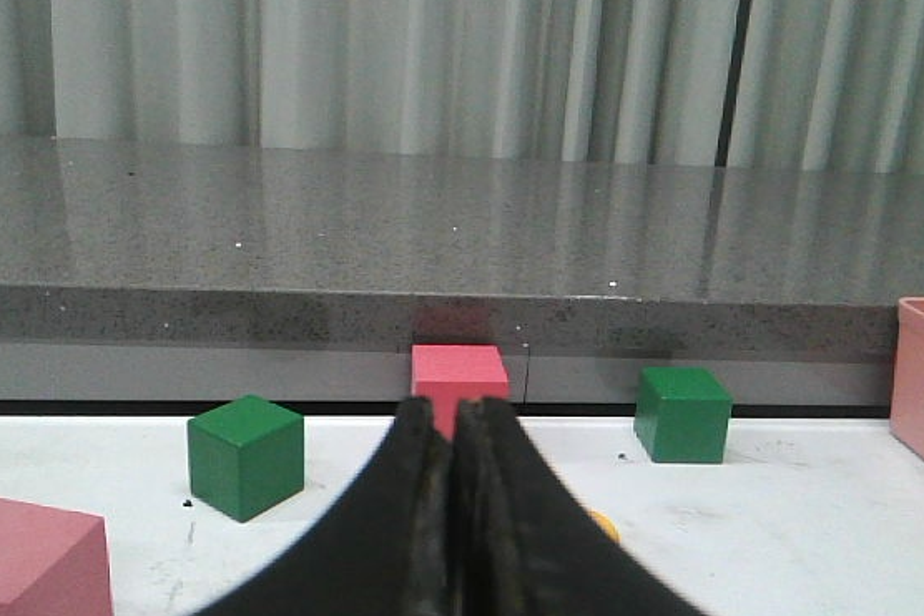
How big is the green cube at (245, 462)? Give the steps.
Actual size ≈ 7.4 cm
Edge pixels: (245, 396), (245, 520)
Apparent size = 520 − 396 = 124 px
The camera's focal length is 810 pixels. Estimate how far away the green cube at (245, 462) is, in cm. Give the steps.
Distance = focal length × actual size / apparent size = 810 × 7.4 / 124 = 48.3 cm
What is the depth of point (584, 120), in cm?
119.1
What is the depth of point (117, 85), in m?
1.120
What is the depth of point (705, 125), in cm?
120.6
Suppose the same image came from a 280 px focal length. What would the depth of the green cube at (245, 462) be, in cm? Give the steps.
Distance = focal length × actual size / apparent size = 280 × 7.4 / 124 = 16.7 cm
